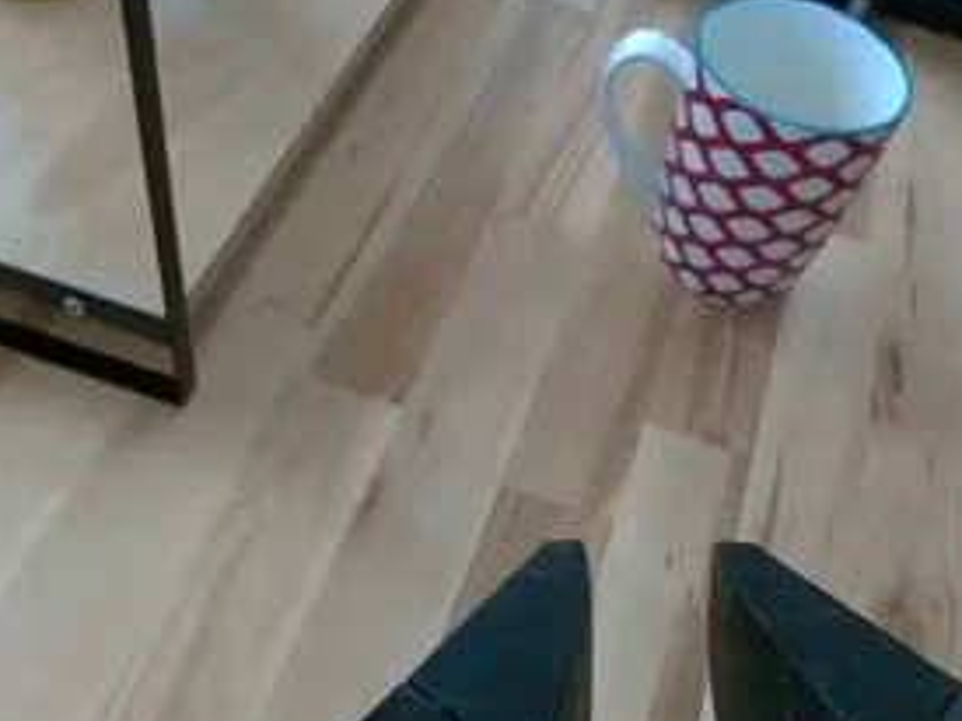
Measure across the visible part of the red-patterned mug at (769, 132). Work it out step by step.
Actual span ≈ 10.0 cm
Opposite edges: (711, 7), (821, 241)
Apparent span = √((821 - 711)² + (241 - 7)²) = 259 px
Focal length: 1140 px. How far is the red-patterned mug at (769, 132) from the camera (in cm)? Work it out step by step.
Depth = focal length × actual span / apparent span = 1140 × 10.0 / 259 = 44.0 cm
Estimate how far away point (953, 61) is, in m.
0.642
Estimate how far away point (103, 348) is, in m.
0.416
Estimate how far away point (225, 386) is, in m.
0.416
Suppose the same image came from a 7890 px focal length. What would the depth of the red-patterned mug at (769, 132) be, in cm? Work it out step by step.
Depth = focal length × actual span / apparent span = 7890 × 10.0 / 259 = 304.6 cm
